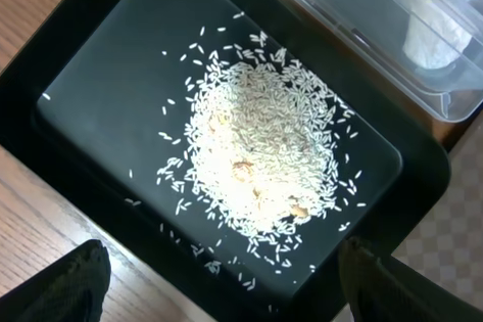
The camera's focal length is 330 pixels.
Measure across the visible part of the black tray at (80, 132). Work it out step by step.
Actual span ≈ 19.2 cm
Edge pixels: (128, 247), (310, 26)
Span in the image = √((310 - 128)² + (247 - 26)²) = 286 px
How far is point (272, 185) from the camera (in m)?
0.25
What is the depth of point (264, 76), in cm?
24.9
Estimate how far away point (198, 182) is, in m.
0.25
